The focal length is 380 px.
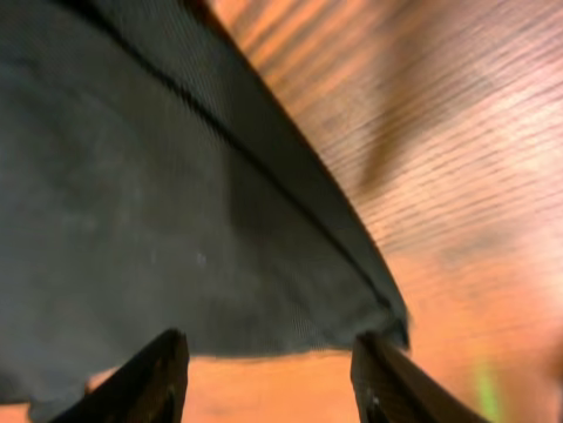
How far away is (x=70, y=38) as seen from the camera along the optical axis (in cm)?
8.3

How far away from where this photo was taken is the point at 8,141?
11.1 centimetres

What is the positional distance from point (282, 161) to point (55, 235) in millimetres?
99

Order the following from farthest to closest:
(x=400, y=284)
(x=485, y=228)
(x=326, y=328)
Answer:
(x=326, y=328), (x=400, y=284), (x=485, y=228)

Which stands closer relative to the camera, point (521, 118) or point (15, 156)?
point (521, 118)

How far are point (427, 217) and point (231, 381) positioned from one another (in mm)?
168

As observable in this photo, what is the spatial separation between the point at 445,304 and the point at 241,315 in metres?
0.08

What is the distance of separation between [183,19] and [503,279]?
11.5 centimetres

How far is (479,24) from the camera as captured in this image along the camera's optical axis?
69 mm

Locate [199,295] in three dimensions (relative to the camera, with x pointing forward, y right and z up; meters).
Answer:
(0.155, -0.034, -0.034)

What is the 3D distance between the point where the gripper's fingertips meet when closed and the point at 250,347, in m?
0.09

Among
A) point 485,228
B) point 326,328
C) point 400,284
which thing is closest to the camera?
point 485,228

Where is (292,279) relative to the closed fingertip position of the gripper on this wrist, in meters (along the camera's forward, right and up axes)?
(0.041, 0.007, 0.011)

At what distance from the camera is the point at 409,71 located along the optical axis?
0.08m

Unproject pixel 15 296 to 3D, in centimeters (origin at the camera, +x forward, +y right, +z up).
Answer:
(19.2, -13.8, -4.4)

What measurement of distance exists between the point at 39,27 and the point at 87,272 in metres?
0.10

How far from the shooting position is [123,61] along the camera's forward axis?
0.09 m

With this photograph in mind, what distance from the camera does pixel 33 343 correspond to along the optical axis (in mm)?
243

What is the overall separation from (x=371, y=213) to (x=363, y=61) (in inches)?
1.73

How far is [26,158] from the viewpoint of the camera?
11.5cm

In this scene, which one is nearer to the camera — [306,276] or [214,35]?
[214,35]

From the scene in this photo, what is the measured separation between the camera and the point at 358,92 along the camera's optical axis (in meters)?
0.08

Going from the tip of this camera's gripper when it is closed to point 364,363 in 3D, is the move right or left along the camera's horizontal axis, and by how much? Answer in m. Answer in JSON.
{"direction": "right", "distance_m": 0.022}

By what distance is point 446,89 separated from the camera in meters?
0.08

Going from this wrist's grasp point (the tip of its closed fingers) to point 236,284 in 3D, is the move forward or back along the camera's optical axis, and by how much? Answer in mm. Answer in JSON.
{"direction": "forward", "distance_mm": 50}

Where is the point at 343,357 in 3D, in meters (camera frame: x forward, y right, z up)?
(0.174, 0.028, -0.066)
